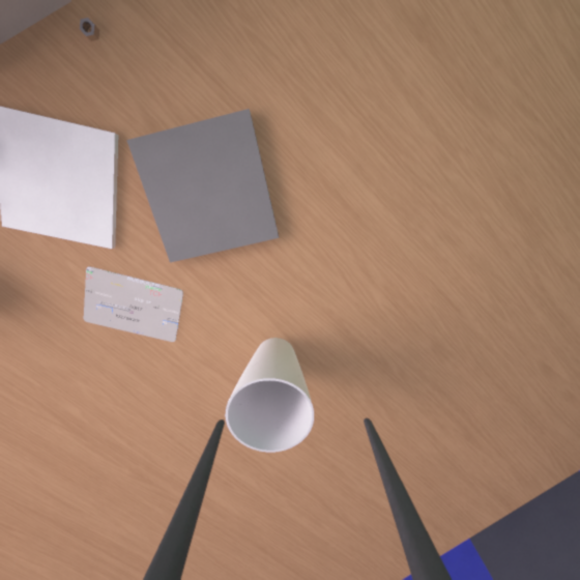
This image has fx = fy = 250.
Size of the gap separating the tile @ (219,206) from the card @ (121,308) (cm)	2.4 cm
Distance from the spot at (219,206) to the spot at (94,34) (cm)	13.9 cm
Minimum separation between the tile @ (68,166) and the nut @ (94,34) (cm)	5.6 cm
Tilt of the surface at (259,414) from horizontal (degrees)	82 deg
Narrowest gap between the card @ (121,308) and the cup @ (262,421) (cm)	7.8 cm
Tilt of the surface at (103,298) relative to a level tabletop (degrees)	0 deg
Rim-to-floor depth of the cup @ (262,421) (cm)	7.6 cm
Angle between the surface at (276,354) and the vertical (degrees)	8 deg
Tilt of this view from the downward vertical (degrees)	15 deg
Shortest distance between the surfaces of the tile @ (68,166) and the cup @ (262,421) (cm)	15.2 cm
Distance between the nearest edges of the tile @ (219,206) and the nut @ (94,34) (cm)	6.7 cm
